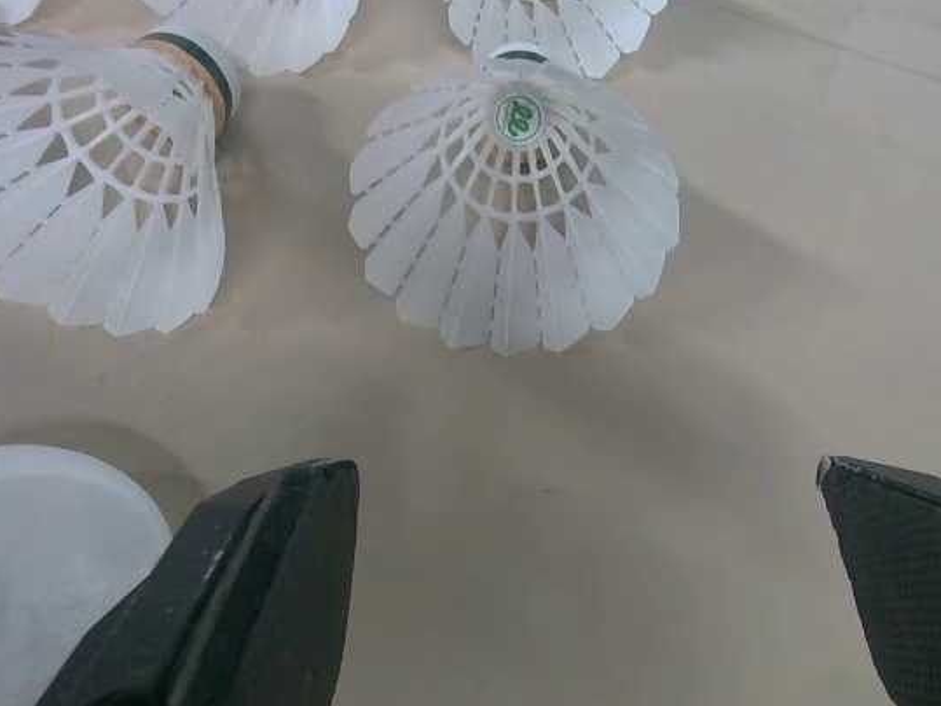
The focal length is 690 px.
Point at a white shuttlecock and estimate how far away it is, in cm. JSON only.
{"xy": [515, 212], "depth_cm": 16.7}
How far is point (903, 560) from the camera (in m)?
0.081
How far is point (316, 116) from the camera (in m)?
0.182
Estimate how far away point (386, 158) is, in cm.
17.0
